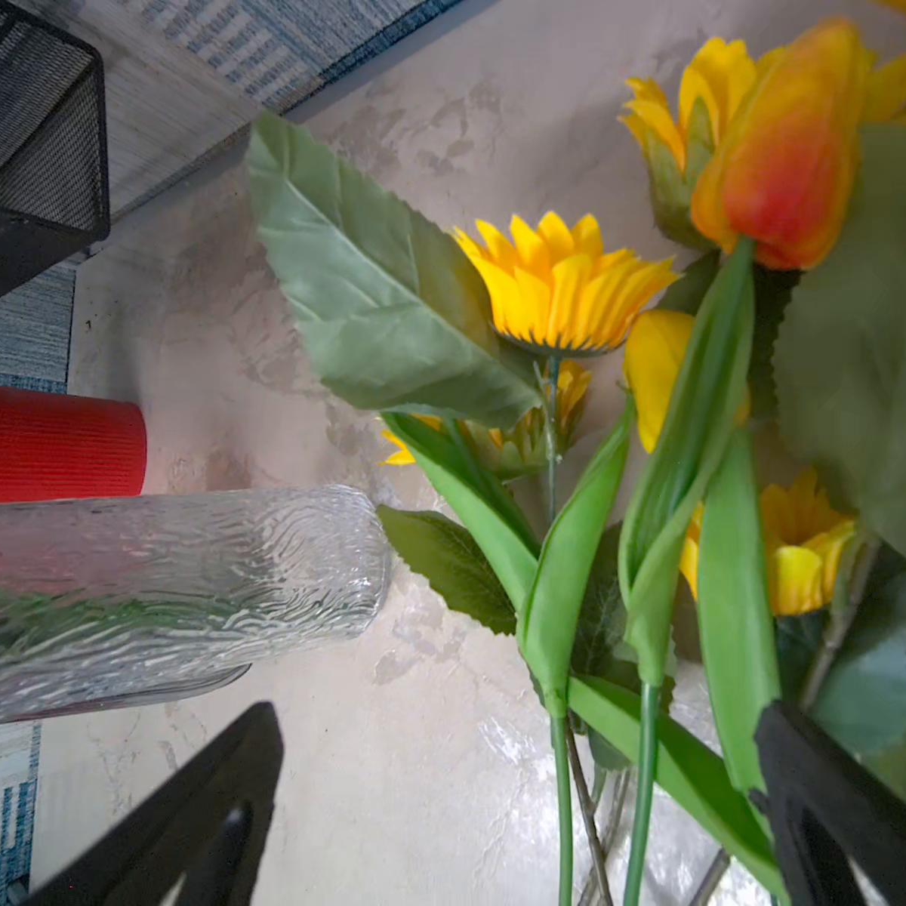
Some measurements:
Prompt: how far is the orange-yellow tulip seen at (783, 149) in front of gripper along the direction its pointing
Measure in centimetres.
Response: Approximately 5.9 cm.

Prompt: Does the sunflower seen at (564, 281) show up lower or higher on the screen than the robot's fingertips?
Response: In the image, the sunflower seen at (564, 281) appears higher than the robot's fingertips.

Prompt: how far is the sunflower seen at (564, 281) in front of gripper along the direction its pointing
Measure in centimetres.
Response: Approximately 8.5 cm.

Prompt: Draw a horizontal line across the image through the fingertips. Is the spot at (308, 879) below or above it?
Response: In the image, the spot at (308, 879) is below the fingertips.

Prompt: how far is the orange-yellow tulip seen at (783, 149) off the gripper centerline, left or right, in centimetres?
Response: 5.4 cm to the right or so.

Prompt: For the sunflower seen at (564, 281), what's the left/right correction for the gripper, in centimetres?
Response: 1.1 cm to the right, approximately.

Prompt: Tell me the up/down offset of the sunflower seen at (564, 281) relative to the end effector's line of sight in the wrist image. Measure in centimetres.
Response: About 6.3 cm up.

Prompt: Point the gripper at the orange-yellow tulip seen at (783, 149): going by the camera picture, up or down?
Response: Up, in the camera frame.

